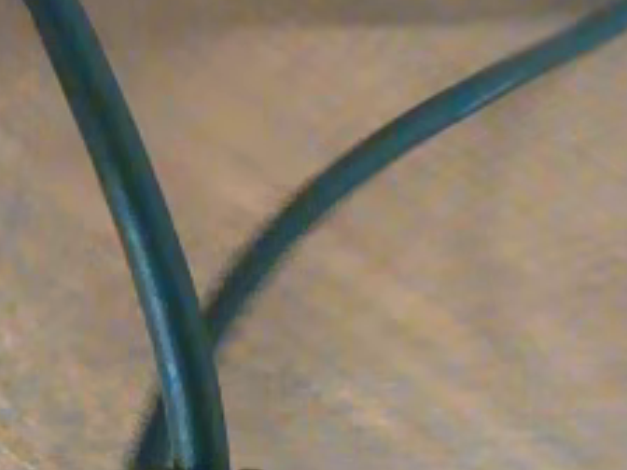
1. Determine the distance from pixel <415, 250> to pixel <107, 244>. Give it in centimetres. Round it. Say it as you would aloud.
six centimetres
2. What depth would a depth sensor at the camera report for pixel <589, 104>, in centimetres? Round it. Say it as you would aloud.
nineteen centimetres
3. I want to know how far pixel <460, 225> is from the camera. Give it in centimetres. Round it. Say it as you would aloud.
eighteen centimetres
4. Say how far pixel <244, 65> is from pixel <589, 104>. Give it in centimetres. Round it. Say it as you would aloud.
seven centimetres
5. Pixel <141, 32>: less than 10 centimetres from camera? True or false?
false
